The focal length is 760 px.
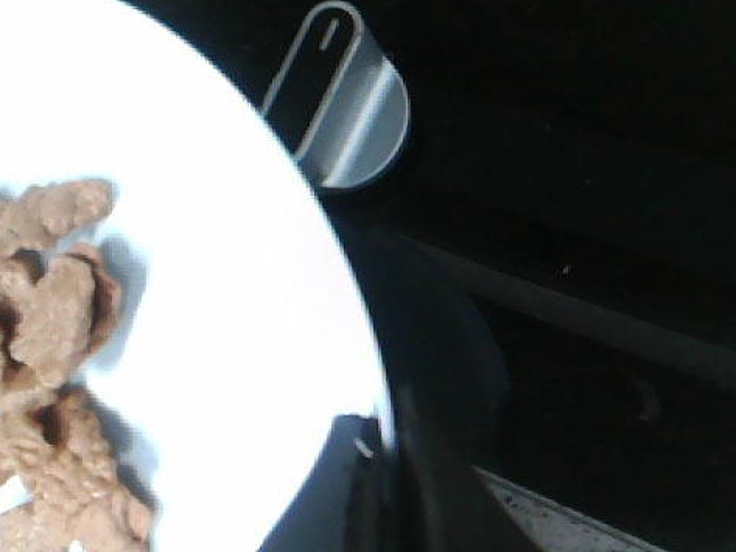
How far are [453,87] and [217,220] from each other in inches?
4.22

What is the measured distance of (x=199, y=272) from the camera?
142 mm

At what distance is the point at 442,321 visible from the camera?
0.21 m

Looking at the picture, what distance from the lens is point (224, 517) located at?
0.466 ft

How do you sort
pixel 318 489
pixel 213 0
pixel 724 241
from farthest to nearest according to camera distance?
1. pixel 213 0
2. pixel 724 241
3. pixel 318 489

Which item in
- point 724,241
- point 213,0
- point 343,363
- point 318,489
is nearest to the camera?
point 318,489

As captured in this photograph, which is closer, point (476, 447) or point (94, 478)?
point (94, 478)

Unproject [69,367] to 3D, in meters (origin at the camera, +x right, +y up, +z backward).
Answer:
(-0.057, -0.018, -0.149)

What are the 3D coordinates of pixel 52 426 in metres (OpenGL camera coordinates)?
(-0.062, -0.030, -0.154)

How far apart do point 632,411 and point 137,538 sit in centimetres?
11.9

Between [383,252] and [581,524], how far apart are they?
88 mm

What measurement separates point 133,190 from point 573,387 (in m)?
0.12

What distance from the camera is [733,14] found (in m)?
0.20

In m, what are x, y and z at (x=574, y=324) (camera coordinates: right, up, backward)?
(0.054, -0.012, -0.199)

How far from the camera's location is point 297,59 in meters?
0.20

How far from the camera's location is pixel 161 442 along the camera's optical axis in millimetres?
149

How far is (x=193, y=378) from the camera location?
0.15 metres

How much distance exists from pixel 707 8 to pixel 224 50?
141 millimetres

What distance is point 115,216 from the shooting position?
0.15 meters

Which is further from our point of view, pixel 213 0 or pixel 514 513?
pixel 213 0

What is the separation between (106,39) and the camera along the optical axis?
0.13m

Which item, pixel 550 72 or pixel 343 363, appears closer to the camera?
pixel 343 363

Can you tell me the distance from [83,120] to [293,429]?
69mm
